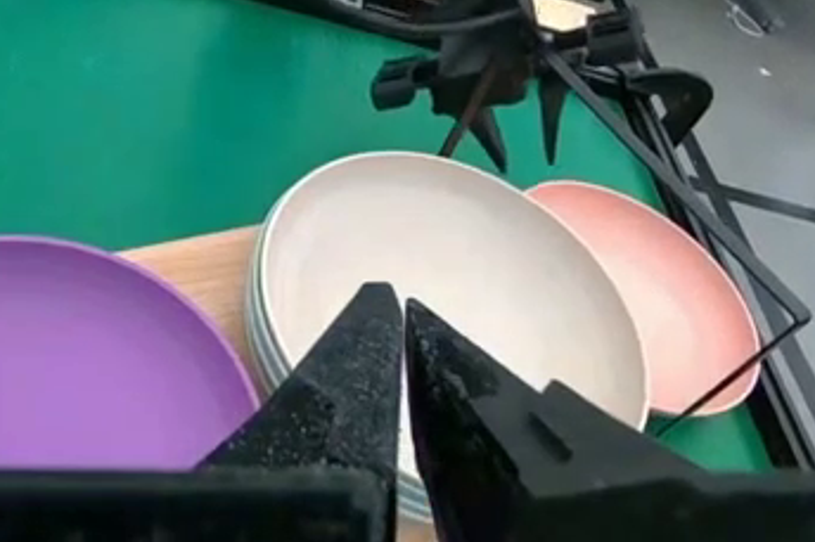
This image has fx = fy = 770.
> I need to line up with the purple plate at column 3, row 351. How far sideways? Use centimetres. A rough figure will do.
Close to 14 centimeters to the left.
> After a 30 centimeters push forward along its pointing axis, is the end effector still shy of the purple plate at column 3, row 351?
no
